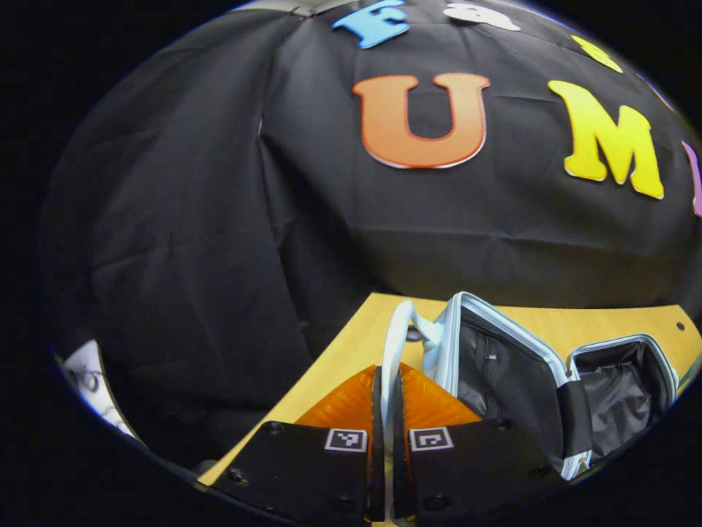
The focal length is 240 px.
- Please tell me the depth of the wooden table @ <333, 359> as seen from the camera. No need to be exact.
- 330 millimeters
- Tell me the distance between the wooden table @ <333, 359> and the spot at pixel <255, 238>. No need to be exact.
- 377 millimeters
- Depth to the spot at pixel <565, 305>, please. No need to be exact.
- 353 millimeters
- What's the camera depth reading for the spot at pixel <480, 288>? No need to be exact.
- 442 millimeters
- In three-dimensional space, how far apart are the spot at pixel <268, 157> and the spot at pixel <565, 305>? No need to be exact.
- 834 millimeters
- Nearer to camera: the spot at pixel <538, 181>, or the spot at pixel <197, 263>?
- The spot at pixel <538, 181>
